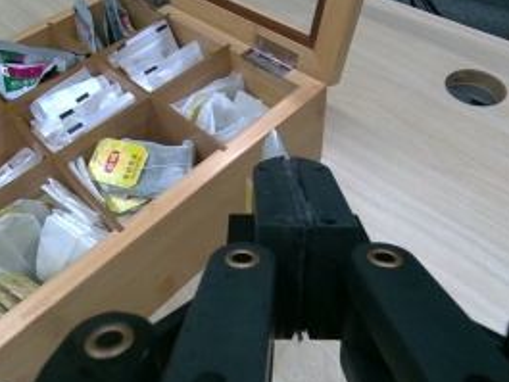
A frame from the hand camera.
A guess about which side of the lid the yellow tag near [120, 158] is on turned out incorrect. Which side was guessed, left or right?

Right

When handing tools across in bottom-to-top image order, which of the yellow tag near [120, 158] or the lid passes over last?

The lid

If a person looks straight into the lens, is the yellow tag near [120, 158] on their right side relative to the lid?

Yes

